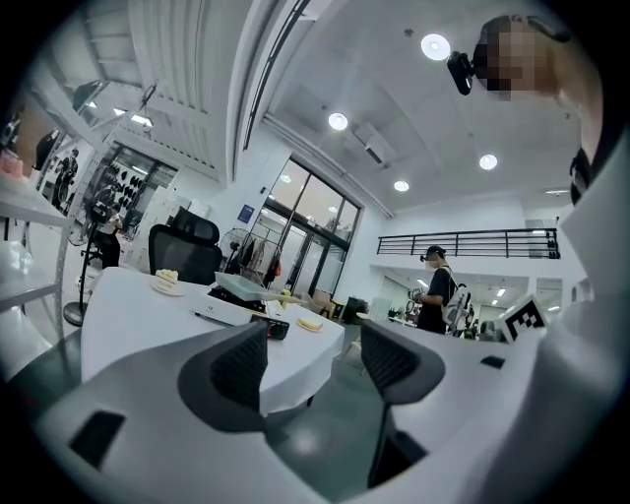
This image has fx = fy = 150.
i need the depth for pixel (267, 232)
4.0 metres

i need the depth for pixel (324, 285)
5.2 metres

i need the depth for pixel (212, 245)
0.9 metres

i need the depth for pixel (295, 363)
0.4 metres

i need the depth for pixel (325, 162)
4.6 metres

